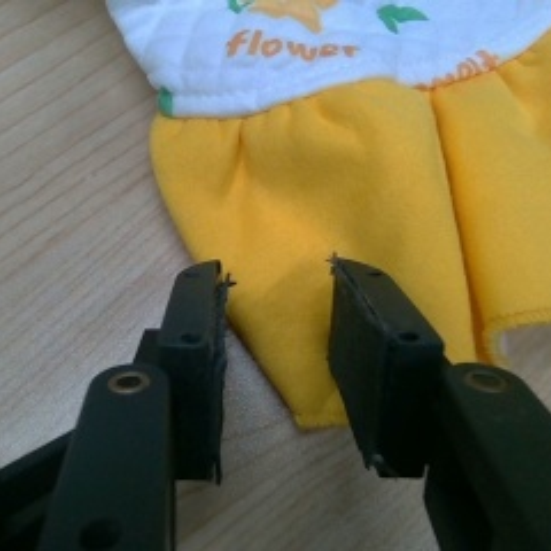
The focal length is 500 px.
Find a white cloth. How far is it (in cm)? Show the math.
Location: (235, 56)
Opposite edges: (136, 58), (510, 58)
Span in the image = 510 - 136 = 374 px
Actual span: about 9.6 cm
Distance from the camera = focal length * actual span / span in the image = 500 * 9.6 / 374 = 12.8 cm
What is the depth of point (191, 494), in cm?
9.9
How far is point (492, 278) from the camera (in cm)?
9.5
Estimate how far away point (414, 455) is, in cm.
7.4
